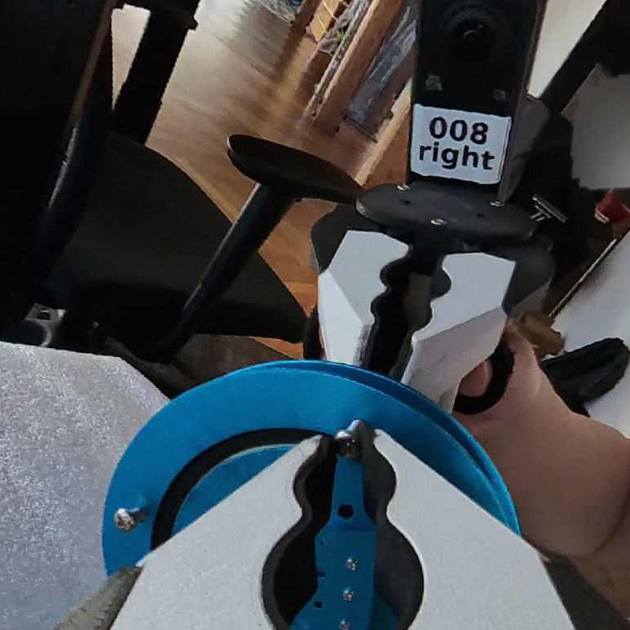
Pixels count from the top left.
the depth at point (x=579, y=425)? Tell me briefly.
The photo places point (x=579, y=425) at a depth of 0.399 metres.
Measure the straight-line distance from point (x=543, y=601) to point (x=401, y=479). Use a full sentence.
A straight line from point (x=543, y=601) to point (x=401, y=479) would be 0.035 metres long.
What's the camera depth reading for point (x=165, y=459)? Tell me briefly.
Point (x=165, y=459) is at a depth of 0.172 metres.
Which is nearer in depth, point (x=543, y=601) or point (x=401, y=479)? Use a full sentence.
Weighing point (x=543, y=601) against point (x=401, y=479) for camera distance, the nearer is point (x=543, y=601).
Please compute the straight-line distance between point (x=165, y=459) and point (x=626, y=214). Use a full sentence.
Taking depth into account, point (x=165, y=459) and point (x=626, y=214) are 4.217 metres apart.
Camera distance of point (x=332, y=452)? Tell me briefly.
The z-distance from the camera to point (x=332, y=452) is 0.123 metres.
